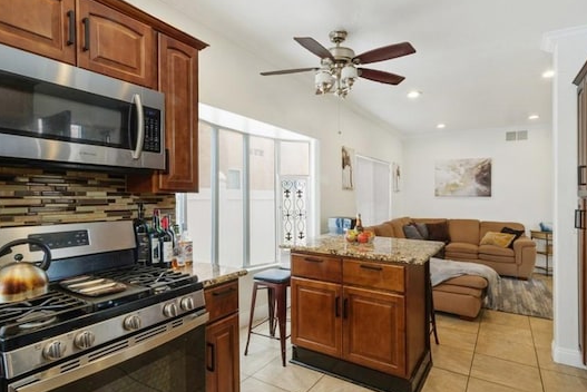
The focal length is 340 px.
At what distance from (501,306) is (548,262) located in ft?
8.96

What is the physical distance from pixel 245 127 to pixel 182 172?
5.12 feet

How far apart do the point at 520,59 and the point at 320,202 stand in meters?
2.58

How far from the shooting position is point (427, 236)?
20.7 ft

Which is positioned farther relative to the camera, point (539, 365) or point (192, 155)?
point (539, 365)

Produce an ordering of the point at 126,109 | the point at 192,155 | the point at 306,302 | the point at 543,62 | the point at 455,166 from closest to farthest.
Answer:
the point at 126,109 < the point at 192,155 < the point at 306,302 < the point at 543,62 < the point at 455,166

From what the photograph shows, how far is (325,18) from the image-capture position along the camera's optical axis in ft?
8.18

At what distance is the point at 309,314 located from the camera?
8.53 feet

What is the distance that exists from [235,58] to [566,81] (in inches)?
107

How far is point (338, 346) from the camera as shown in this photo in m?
2.47

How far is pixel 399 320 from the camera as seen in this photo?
7.23ft

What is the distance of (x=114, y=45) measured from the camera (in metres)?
1.71

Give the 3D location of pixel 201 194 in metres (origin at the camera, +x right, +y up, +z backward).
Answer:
(-0.90, 0.02, -3.31)

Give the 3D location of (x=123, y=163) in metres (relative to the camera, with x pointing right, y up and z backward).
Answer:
(-0.86, 0.17, -1.72)

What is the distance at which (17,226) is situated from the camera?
5.22 feet

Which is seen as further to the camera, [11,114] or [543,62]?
[543,62]

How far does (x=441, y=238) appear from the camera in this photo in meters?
6.44

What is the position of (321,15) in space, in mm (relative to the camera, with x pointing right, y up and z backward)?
(205, 1327, -2450)

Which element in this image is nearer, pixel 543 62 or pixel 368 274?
pixel 368 274

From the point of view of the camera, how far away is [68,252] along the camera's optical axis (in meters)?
1.73

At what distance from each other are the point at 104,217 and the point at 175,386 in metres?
0.99

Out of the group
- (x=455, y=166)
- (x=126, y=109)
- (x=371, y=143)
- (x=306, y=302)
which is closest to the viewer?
(x=126, y=109)

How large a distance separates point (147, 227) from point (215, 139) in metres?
1.56
